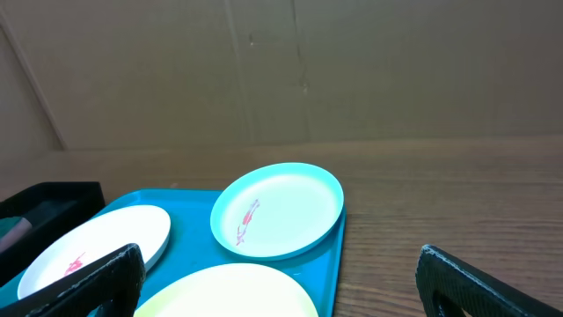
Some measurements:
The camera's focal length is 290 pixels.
gripper lateral delta to the white plate seen at column 135, row 224 ... Left 22.4 centimeters
remaining stroke from the jaw tips to the white plate seen at column 135, row 224 ... 28.6 centimeters
